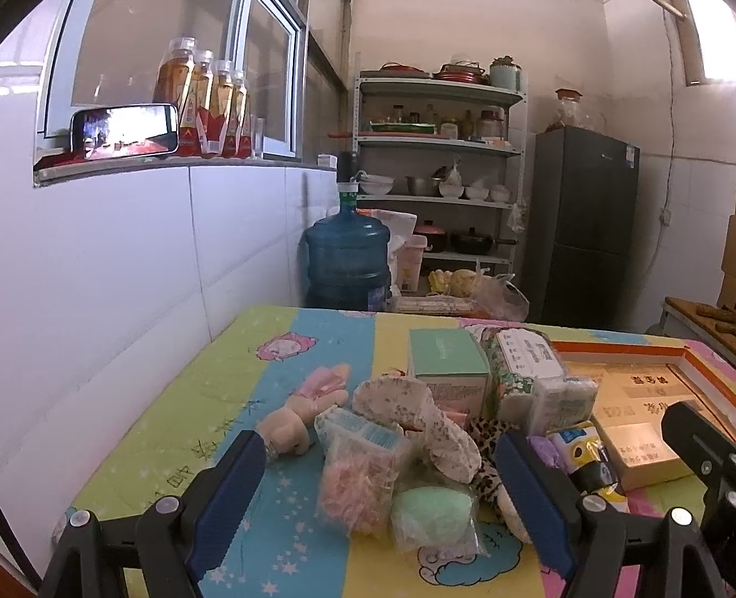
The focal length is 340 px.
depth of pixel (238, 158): 22.0 in
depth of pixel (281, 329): 19.7 in
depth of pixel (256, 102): 32.4 in
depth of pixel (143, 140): 12.1 in
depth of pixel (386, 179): 76.5 in
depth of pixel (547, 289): 71.5 in
